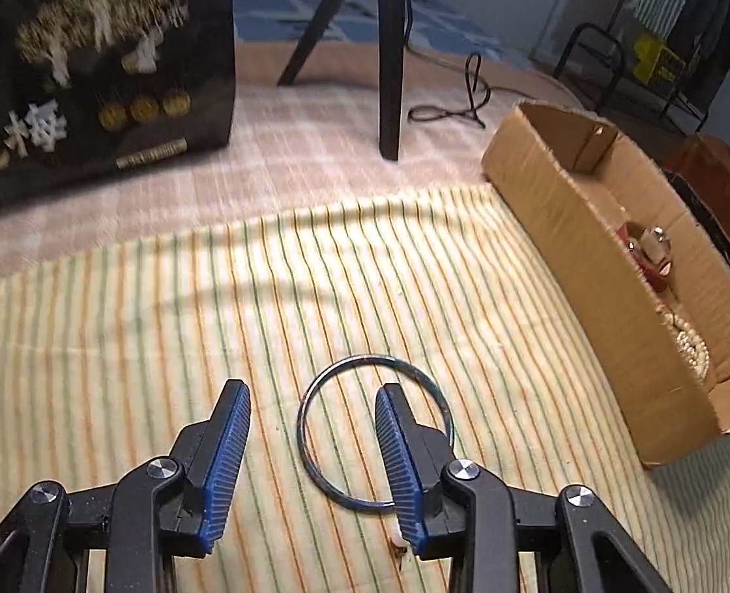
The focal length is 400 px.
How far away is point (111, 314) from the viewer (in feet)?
0.527

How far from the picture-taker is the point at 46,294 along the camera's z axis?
0.154 m

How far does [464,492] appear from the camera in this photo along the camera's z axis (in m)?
0.075

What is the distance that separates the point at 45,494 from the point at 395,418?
88 millimetres

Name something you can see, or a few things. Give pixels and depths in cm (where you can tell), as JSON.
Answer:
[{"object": "striped bedsheet", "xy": [48, 401], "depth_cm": 13.0}, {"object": "thin metal bangle", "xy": [374, 432]}, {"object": "cardboard box", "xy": [569, 219], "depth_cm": 22.0}]

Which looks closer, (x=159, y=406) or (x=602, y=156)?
(x=159, y=406)

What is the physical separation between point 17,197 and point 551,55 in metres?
2.433

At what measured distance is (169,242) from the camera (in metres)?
0.188

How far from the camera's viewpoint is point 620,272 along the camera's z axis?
0.191 metres

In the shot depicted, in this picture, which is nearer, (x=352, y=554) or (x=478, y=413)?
(x=352, y=554)

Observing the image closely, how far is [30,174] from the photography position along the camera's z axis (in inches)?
6.65

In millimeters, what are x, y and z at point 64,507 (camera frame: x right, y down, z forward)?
(-60, 44, 56)

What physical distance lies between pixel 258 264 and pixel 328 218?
0.167 ft

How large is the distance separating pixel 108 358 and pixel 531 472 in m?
0.206

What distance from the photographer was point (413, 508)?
0.245 feet

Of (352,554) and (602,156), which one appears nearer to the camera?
(352,554)

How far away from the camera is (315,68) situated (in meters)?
0.348

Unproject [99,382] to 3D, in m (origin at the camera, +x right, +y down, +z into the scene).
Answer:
(-0.113, 0.038, 0.143)
